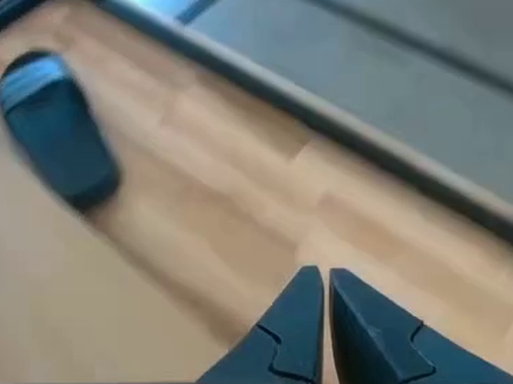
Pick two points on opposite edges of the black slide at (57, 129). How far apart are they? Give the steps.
Actual size ≈ 8.3 cm
Opposite edges: (21, 148), (90, 114)
Apparent size = √((90 - 21)² + (148 - 114)²) = 77 px
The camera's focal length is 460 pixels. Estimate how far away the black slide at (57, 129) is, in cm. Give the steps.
Distance from the camera = focal length × actual size / apparent size = 460 × 8.3 / 77 = 49.6 cm
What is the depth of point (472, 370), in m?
0.060
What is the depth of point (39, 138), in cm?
50.4
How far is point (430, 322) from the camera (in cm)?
42.9
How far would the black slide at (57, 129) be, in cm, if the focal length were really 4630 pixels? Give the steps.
Distance from the camera = focal length × actual size / apparent size = 4630 × 8.3 / 77 = 499.1 cm
